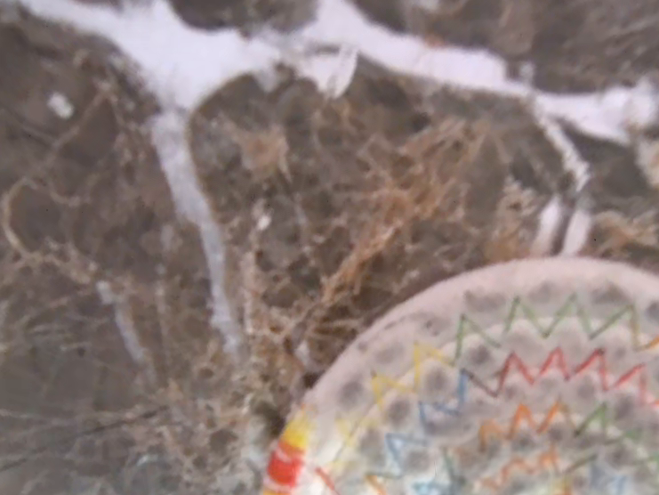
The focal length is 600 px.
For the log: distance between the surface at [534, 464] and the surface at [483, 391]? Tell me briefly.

Somewhere around 1.6 cm.

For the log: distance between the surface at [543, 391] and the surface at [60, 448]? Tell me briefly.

Somewhere around 8.5 cm.

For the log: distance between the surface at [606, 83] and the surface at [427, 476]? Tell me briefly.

Somewhere around 7.0 cm.

